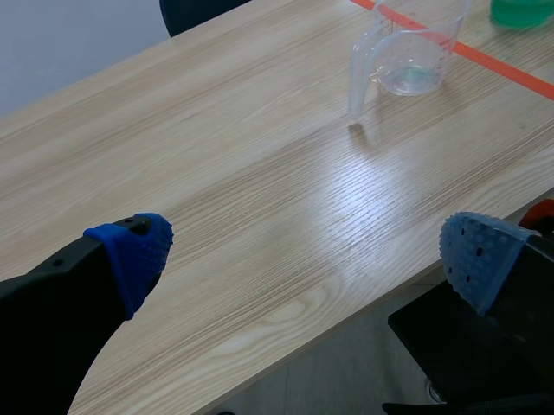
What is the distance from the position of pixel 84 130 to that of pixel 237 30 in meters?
0.298

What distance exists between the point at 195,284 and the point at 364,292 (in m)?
0.151

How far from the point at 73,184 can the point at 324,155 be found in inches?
12.53

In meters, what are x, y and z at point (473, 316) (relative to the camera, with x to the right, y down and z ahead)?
(0.264, 0.141, 0.460)

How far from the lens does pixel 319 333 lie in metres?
0.264

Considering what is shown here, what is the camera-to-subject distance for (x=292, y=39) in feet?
1.718

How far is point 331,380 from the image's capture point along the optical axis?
0.914 metres

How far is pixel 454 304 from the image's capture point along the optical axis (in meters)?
0.475

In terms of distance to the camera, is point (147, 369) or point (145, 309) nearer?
point (147, 369)

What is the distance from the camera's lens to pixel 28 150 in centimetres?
49.6

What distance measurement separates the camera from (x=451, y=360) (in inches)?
17.19

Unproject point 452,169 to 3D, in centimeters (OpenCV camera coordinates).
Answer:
(16.7, -4.3, 32.6)

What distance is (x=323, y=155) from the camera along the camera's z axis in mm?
371

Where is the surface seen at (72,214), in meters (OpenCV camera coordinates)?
(-0.245, 0.001, 0.399)

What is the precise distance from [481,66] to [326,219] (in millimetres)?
277

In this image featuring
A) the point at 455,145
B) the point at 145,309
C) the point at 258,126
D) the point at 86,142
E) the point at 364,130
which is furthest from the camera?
the point at 86,142

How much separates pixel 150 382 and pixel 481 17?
1.896 ft

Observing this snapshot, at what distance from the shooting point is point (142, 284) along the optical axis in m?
0.097

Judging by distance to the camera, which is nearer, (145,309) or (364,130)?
(145,309)

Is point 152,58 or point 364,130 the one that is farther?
point 152,58

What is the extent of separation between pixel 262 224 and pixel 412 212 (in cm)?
14.0

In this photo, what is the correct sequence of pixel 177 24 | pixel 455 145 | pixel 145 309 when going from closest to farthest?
pixel 145 309, pixel 455 145, pixel 177 24

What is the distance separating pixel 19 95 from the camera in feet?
2.023
